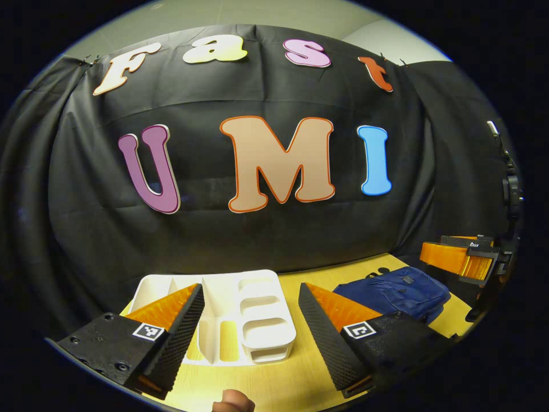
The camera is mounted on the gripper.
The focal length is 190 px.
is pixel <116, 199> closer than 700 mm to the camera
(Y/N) Y
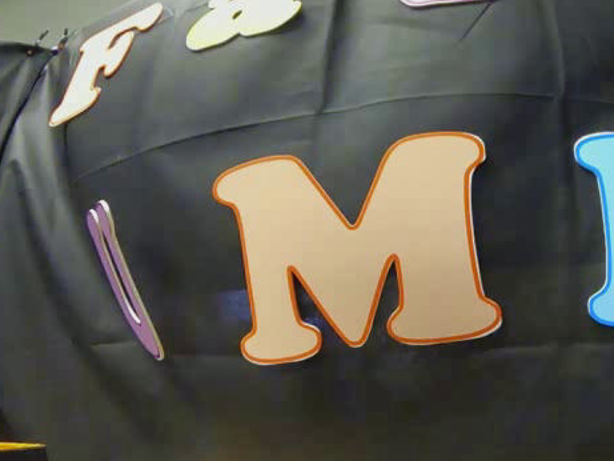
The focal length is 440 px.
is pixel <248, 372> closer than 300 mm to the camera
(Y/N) N
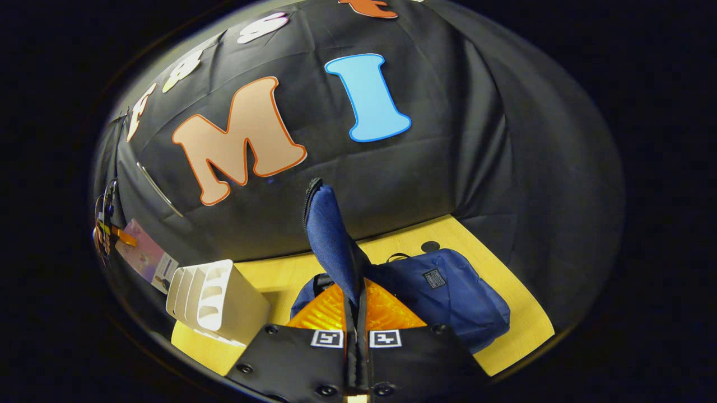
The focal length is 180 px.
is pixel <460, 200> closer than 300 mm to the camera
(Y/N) N
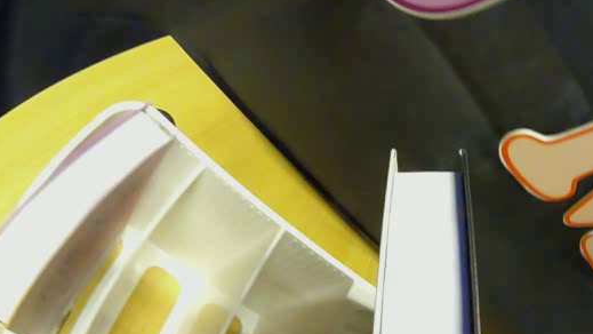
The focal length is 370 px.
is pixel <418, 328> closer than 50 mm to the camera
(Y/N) N
